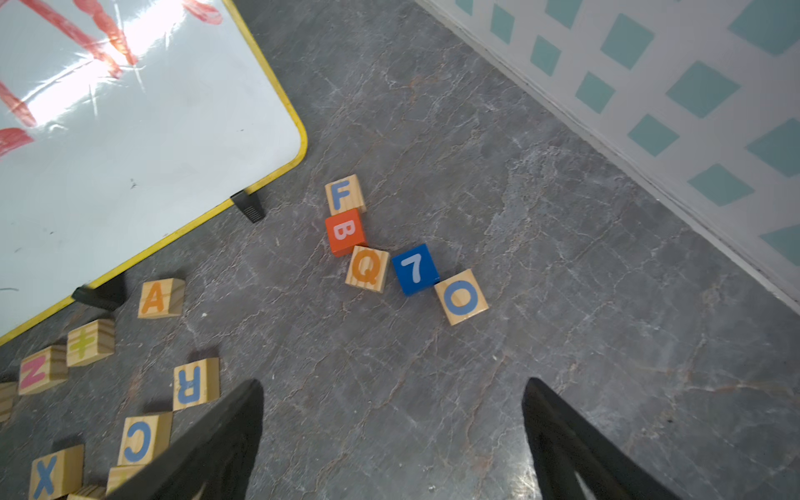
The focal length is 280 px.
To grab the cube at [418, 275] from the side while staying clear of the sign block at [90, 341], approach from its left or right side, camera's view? Right.
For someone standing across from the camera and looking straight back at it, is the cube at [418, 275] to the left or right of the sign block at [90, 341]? Left.
